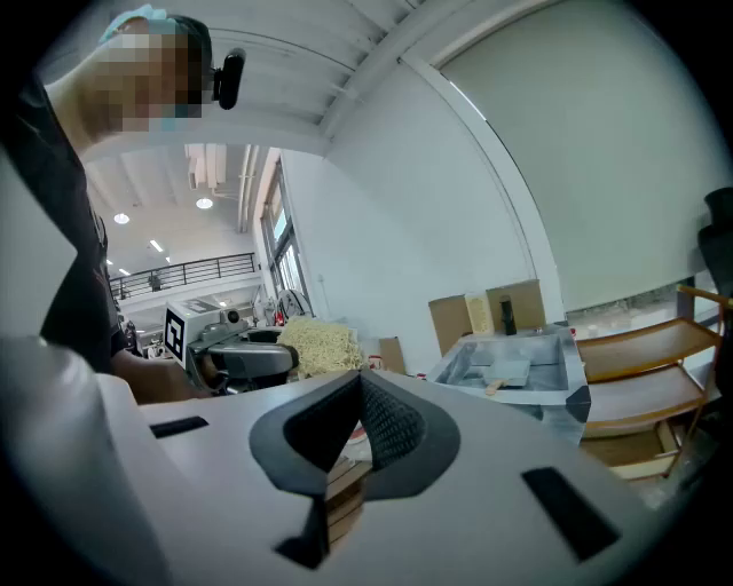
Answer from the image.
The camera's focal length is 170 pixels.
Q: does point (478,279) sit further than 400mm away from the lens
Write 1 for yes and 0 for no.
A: 1
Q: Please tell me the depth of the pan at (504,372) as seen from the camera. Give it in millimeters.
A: 583mm
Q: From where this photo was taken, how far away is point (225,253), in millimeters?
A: 5698mm
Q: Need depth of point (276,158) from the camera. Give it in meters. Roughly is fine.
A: 3.72m
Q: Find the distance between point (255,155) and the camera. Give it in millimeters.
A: 3591mm
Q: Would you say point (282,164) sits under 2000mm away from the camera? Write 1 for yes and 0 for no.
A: 0
